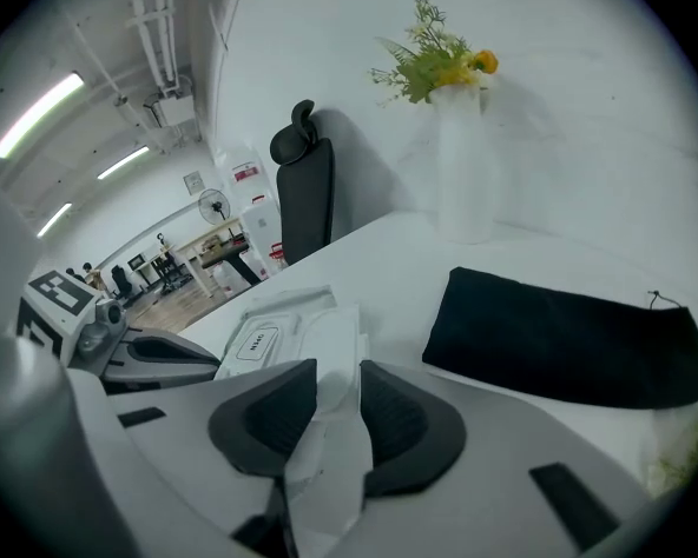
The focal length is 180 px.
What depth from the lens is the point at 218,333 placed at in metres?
0.236

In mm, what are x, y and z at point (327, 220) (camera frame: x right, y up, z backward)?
(-63, 171, -504)

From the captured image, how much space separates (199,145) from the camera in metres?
3.308

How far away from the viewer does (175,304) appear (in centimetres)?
228.5

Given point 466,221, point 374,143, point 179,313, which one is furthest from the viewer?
point 179,313

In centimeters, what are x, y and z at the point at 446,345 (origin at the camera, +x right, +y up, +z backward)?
(8.6, -5.9, -14.3)

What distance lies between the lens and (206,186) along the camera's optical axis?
12.915 ft

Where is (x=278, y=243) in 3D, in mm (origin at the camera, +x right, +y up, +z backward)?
(-589, 303, -1420)

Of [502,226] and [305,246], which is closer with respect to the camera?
[502,226]

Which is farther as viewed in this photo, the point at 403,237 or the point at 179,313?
the point at 179,313

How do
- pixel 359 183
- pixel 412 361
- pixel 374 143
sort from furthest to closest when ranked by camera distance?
1. pixel 359 183
2. pixel 374 143
3. pixel 412 361

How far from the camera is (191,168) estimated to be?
3.454 meters

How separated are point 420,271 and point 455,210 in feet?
0.403

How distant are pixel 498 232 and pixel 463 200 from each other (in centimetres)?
11.5

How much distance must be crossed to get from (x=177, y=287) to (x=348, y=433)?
15.130ft

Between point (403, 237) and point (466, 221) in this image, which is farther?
point (403, 237)

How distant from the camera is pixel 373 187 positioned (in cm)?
52.4

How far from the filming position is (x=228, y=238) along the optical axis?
14.760ft

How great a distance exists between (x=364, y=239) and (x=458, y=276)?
0.232 m

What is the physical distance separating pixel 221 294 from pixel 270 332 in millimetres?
2630

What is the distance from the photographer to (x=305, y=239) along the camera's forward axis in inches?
26.16

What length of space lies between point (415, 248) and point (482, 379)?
23.3 cm

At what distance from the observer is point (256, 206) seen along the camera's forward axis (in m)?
1.223
